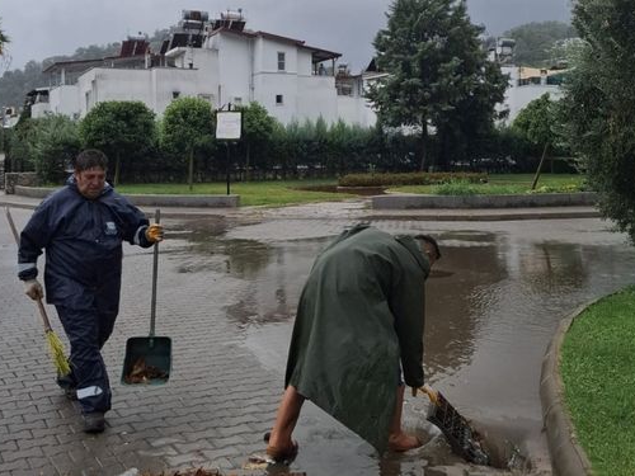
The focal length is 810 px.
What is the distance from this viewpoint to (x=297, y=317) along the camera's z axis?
13.8 feet

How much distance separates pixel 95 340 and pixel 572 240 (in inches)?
432

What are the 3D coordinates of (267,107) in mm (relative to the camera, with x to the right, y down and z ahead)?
(-2786, -7282, 45355)

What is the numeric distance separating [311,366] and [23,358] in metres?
3.60

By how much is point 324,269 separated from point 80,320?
1.74m

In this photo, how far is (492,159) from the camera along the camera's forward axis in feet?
125

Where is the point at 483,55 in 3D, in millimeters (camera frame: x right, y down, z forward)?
(7196, -7943, 35035)

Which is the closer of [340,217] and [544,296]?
[544,296]

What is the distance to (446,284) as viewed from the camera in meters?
9.97

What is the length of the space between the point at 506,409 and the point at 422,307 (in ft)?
5.88

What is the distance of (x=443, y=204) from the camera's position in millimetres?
19975

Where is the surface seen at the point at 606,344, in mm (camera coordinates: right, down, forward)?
(2187, 808, 6074)

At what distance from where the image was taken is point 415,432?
5.01 metres

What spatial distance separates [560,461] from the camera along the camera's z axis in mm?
4244

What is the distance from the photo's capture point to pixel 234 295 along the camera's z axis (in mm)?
9543

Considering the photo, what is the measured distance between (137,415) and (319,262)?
1958mm

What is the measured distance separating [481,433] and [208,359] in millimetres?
2496

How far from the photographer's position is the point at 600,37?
26.5 ft

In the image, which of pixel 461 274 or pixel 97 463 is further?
pixel 461 274

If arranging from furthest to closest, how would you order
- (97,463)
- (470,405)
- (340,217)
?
(340,217) → (470,405) → (97,463)

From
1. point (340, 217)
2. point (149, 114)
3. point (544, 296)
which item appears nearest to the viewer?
point (544, 296)

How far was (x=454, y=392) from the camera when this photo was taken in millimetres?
5803

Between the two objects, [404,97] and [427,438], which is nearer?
[427,438]
